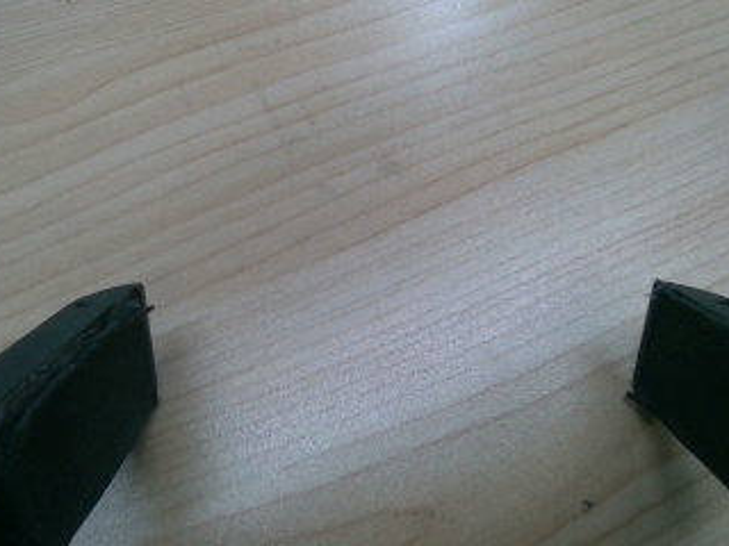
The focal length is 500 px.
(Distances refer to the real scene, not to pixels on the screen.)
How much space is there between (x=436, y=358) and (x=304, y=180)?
0.052 m

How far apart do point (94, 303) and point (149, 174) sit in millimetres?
55

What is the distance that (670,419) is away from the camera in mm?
82

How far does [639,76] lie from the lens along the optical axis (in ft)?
0.450

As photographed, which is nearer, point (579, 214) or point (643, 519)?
point (643, 519)

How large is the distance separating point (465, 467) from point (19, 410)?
0.237ft

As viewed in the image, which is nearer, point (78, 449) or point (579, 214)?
point (78, 449)

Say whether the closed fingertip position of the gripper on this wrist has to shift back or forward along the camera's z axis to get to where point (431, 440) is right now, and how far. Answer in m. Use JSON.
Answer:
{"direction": "back", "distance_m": 0.020}

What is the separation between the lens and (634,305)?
4.22 inches

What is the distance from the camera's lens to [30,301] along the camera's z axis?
10.4cm

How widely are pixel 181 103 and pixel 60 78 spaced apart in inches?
1.43

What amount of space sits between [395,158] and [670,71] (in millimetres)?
82

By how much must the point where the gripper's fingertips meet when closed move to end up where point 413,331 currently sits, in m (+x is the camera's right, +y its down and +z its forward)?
(0.006, 0.005, -0.010)

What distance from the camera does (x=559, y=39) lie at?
0.143 metres

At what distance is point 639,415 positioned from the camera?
97 mm

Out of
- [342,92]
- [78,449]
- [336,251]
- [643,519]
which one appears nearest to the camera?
[78,449]

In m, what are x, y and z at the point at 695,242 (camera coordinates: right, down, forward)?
(0.075, -0.007, 0.114)

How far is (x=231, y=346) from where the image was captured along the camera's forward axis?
0.331ft

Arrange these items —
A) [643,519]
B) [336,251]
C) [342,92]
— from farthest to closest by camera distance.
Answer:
[342,92] → [336,251] → [643,519]

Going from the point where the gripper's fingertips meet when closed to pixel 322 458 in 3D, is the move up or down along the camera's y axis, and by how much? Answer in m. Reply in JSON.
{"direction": "down", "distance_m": 0.027}

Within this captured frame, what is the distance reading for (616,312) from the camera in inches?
4.19

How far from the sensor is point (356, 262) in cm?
11.0

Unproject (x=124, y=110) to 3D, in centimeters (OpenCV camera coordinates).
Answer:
(-6.4, -4.3, 12.7)

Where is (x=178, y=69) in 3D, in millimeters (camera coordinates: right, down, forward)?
(-52, -57, 134)

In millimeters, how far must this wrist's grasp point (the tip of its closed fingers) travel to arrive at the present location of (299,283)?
20

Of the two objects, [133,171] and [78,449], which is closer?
[78,449]

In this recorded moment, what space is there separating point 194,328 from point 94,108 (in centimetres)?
7.1
